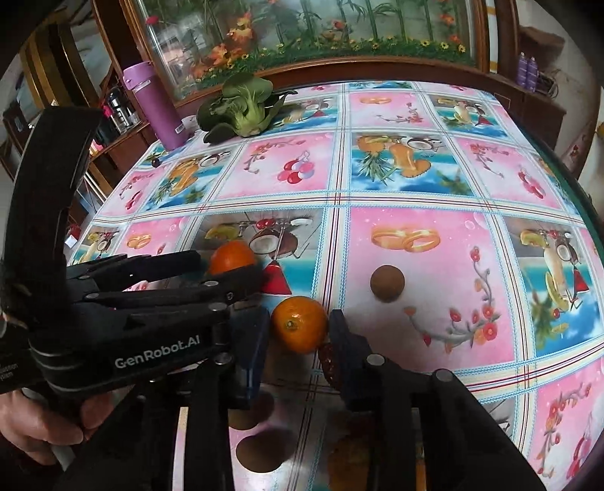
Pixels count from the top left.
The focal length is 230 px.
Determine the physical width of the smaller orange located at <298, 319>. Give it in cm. 2.8
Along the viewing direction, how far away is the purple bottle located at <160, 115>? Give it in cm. 33.9
